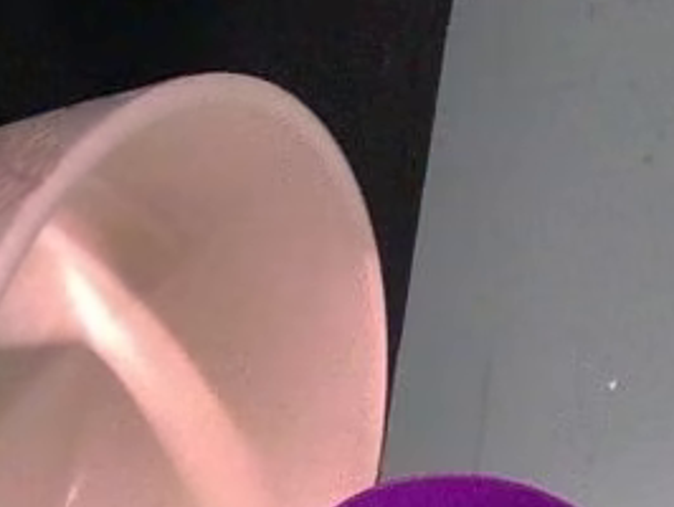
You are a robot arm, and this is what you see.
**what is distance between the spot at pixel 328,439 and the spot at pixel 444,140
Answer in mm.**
557 mm

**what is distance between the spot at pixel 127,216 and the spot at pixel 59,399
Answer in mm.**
49 mm

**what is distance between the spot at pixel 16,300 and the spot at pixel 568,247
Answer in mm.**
551 mm

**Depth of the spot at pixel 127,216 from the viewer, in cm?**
20.9 cm

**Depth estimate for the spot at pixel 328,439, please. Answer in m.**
0.229 m

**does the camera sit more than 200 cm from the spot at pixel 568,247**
no

